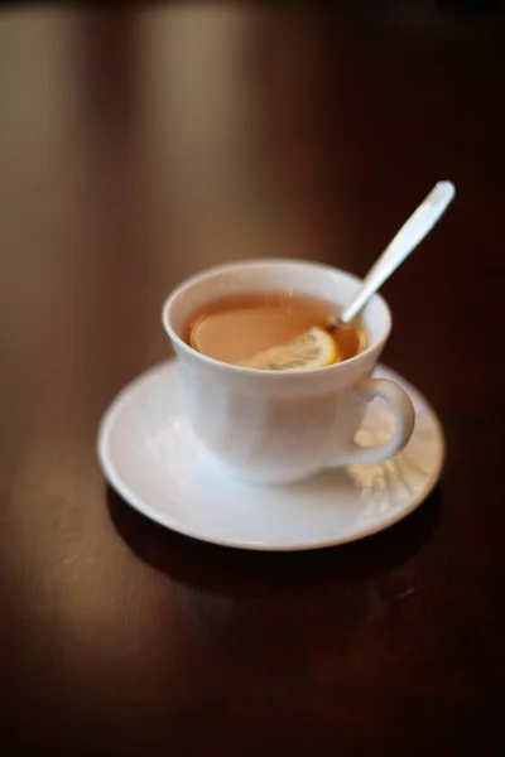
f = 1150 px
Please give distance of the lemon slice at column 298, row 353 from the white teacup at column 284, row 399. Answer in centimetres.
4.3 centimetres
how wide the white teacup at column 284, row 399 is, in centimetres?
8.8 centimetres
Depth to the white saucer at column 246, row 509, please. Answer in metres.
0.455 metres
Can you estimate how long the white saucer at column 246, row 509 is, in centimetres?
13.2 centimetres
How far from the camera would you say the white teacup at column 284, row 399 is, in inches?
17.1 inches
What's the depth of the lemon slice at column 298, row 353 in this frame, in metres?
0.472 metres
